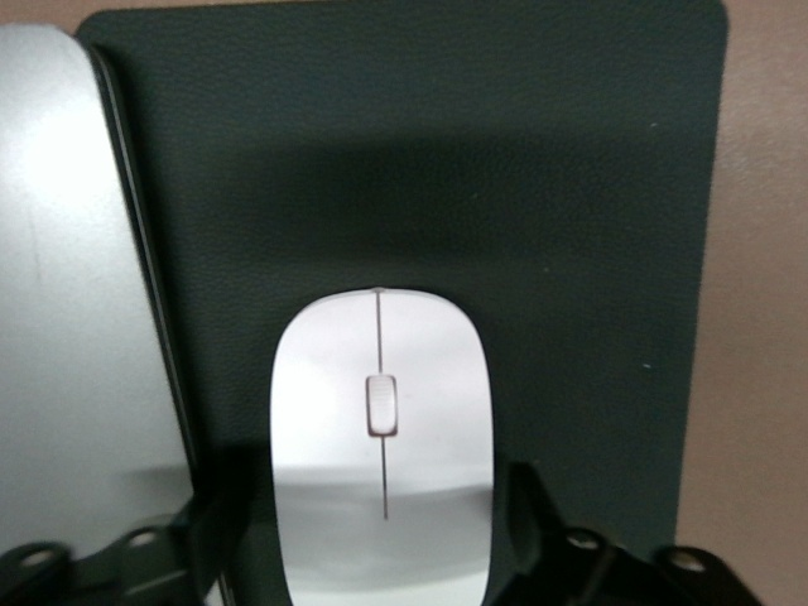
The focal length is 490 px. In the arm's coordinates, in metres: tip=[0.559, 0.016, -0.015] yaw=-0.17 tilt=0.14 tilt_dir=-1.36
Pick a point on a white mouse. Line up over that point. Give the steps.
White mouse: pixel (378, 442)
Where the gripper would land: (377, 493)
Offset right in the picture ≈ 0.002 m
Offset up in the picture ≈ 0.034 m
Picture right, in the arm's axes = (cos(yaw), sin(yaw)) = (cos(-0.17), sin(-0.17)) = (0.986, -0.169)
Picture up, in the arm's axes = (-sin(yaw), cos(yaw)) = (0.169, 0.986)
Move = offset right × picture right + offset up × picture up = 0.002 × (0.986, -0.169) + 0.034 × (0.169, 0.986) = (0.008, 0.033) m
New position = tip + move = (0.559, 0.016) + (0.008, 0.033) = (0.567, 0.049) m
Length of the move = √(0.008² + 0.033²) = 0.034 m
Lined up to begin with (within 0.02 m)? 0.034 ≥ 0.02, so no
